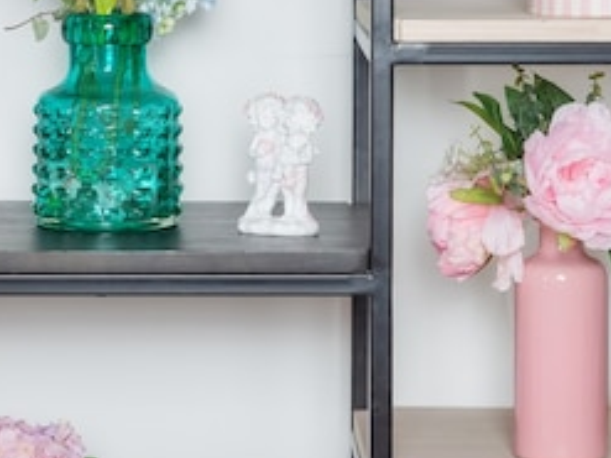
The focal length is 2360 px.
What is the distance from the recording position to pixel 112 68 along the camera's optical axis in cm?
253

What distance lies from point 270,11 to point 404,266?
34 centimetres

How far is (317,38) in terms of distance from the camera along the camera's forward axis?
2736 mm

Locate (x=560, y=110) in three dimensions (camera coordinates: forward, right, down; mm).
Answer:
(2425, 259, -121)

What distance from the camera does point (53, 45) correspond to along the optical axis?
273cm

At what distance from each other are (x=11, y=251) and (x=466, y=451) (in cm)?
54

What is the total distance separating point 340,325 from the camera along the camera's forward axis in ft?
9.07

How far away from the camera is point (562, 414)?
246 cm

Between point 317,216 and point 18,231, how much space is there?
1.13 ft

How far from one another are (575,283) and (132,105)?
0.51 m

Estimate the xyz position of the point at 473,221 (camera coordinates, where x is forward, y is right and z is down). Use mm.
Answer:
(2446, 173, -8)

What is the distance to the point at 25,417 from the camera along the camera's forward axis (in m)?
2.76

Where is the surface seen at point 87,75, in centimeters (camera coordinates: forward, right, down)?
(254, -23, -17)

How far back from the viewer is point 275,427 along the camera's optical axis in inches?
109

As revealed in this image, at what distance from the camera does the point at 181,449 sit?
278cm

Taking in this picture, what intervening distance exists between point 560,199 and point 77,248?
1.60ft

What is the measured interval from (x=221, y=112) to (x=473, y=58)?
0.49 m

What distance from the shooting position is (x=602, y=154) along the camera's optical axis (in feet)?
7.78
